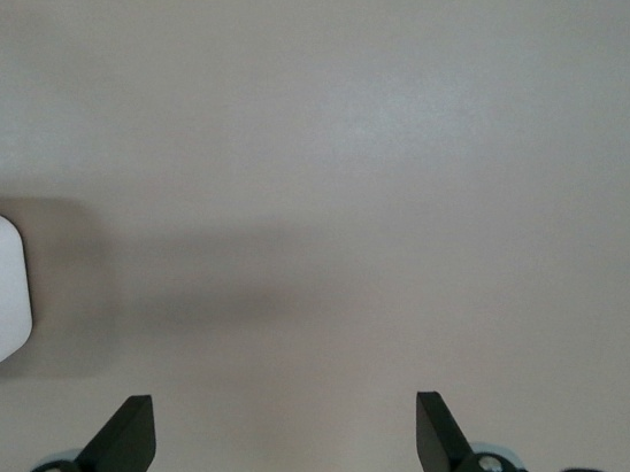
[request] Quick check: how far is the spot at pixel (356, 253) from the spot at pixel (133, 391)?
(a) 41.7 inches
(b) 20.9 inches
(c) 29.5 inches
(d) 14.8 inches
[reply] (d) 14.8 inches
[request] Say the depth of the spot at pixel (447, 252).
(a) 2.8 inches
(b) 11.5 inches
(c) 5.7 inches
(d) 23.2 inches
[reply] (d) 23.2 inches
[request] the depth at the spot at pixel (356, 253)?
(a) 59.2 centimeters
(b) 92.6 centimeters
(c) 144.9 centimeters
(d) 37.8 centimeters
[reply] (a) 59.2 centimeters
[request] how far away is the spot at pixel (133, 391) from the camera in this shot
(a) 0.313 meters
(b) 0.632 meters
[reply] (b) 0.632 meters
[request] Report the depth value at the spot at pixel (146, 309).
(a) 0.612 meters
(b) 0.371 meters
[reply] (a) 0.612 meters
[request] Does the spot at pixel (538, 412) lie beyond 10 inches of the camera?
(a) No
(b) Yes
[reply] (b) Yes
